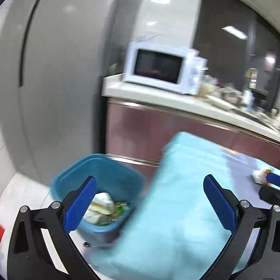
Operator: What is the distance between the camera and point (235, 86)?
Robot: Roughly 103.6 cm
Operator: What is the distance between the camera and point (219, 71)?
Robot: Roughly 98.9 cm
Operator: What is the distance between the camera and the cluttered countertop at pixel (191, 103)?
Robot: Roughly 55.3 cm
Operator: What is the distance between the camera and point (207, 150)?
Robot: Roughly 38.1 cm
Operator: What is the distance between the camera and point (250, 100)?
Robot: Roughly 91.7 cm
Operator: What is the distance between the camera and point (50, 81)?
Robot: Roughly 45.3 cm
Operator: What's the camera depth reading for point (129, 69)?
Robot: Roughly 66.6 cm
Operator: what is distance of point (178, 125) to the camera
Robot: Roughly 59.6 cm
